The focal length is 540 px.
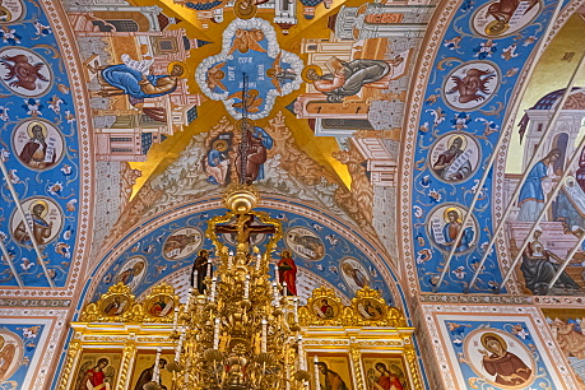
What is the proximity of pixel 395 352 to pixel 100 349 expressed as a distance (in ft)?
17.7

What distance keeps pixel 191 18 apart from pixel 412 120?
14.1 feet

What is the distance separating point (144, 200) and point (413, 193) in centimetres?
525

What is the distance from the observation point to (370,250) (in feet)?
36.2

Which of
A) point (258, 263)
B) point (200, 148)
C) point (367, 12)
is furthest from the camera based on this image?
point (200, 148)

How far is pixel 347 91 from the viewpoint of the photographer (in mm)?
9761

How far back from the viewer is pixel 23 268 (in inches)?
381

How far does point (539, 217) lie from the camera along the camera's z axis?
8.82 m

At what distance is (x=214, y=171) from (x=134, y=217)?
1.86 m

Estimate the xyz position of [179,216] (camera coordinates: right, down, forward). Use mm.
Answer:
(-2385, 437, 10927)

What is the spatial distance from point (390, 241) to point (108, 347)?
18.7ft

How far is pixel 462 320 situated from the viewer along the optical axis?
983cm

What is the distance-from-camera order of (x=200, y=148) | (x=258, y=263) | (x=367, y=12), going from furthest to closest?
(x=200, y=148), (x=367, y=12), (x=258, y=263)

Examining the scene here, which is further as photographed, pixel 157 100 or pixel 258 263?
pixel 157 100

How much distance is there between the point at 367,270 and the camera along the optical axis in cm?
1113

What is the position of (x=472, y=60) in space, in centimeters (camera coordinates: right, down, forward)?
(299, -228, 943)

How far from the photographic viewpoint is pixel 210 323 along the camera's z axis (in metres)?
6.44

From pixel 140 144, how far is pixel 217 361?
18.1 ft

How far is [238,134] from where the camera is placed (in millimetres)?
10308

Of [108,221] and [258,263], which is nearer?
[258,263]

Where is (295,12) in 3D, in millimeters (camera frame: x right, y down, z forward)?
(2, -2901, 8580)

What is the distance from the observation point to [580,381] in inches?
368
